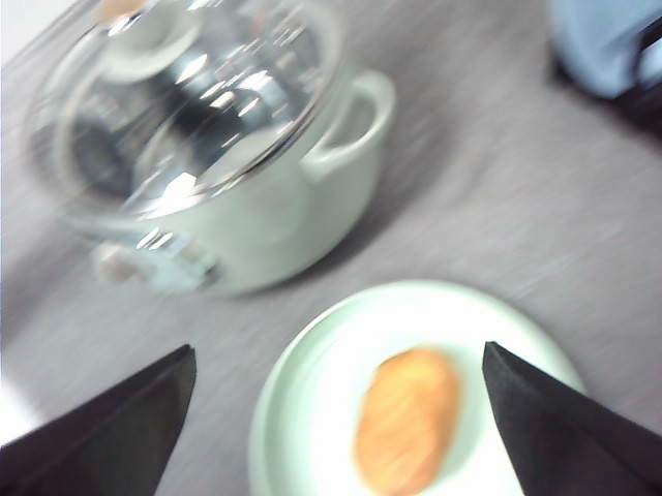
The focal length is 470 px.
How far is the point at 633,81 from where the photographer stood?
1.144 feet

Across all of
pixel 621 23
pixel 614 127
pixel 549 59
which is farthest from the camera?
pixel 549 59

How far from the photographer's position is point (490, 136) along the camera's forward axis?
399 millimetres

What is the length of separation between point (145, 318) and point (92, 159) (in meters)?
0.138

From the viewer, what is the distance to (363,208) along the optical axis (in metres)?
0.359

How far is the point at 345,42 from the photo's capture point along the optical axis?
30.6 cm

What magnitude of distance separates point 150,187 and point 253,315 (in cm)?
14.8

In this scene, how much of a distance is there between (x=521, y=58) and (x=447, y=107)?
84 mm

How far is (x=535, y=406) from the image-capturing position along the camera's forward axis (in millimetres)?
98

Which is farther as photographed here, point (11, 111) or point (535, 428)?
point (11, 111)

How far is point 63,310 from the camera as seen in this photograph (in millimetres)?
434

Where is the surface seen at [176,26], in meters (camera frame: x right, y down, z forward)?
(-0.103, -0.138, 0.295)

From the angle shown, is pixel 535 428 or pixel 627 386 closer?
pixel 535 428

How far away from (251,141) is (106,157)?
0.124m

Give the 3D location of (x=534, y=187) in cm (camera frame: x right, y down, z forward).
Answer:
(15.1, -4.6, 36.5)

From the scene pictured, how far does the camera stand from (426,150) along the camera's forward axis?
1.345 feet

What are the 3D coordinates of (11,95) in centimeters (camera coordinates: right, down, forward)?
(-45.6, -21.0, 65.0)

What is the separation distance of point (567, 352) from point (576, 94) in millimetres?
226

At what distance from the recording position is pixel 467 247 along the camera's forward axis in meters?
0.356

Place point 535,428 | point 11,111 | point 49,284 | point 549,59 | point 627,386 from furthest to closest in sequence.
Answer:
point 11,111, point 49,284, point 549,59, point 627,386, point 535,428

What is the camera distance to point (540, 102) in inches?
15.87

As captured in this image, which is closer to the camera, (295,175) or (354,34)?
(295,175)

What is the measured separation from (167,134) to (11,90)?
0.391 m
